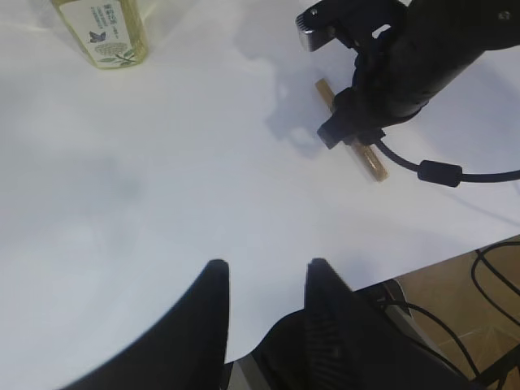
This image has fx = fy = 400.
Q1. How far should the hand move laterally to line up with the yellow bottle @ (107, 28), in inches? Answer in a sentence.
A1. Seen from the wrist camera, the yellow bottle @ (107, 28) is offset from the fingertips by 5.2 in to the left.

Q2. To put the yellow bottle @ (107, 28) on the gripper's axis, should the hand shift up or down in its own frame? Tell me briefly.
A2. Go up.

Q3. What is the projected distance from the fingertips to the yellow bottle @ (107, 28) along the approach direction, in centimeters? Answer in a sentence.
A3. Moving straight along its axis, the tool tip reaches the level of the yellow bottle @ (107, 28) after 25.8 cm.

